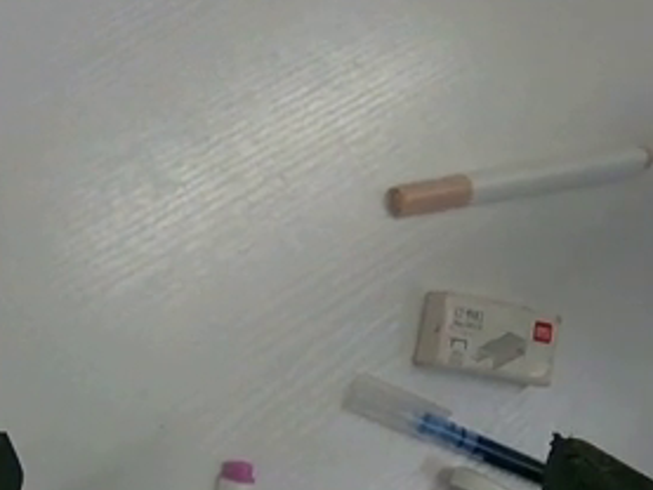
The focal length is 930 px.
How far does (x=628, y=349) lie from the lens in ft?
1.333

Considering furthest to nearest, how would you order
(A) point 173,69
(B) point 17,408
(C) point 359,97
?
(C) point 359,97
(A) point 173,69
(B) point 17,408

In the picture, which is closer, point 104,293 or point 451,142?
point 104,293

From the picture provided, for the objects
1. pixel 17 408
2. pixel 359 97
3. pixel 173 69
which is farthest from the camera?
pixel 359 97

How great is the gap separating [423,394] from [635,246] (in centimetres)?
12.1

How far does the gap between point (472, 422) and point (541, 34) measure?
6.55 inches

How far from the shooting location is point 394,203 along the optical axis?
371 mm

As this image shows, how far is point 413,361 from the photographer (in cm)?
37.0

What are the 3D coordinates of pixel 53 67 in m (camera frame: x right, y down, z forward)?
(-0.096, -0.062, 0.331)

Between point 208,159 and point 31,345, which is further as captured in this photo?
point 208,159

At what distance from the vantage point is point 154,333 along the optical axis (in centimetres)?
33.6

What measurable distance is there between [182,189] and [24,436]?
0.105m

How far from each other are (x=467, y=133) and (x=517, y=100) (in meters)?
0.028

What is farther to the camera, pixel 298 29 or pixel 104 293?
pixel 298 29

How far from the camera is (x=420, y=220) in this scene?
0.376 meters

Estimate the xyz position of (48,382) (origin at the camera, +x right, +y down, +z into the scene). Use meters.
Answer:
(-0.098, 0.049, 0.321)

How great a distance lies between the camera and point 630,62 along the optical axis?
41.6 cm

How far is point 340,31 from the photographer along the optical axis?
0.370 metres

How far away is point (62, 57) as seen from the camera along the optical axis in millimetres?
332

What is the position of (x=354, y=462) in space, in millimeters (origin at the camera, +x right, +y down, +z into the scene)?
(11, 86, 359)

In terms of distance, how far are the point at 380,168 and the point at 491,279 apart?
0.217 ft

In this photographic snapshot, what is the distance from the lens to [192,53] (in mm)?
349

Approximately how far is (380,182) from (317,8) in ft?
0.233
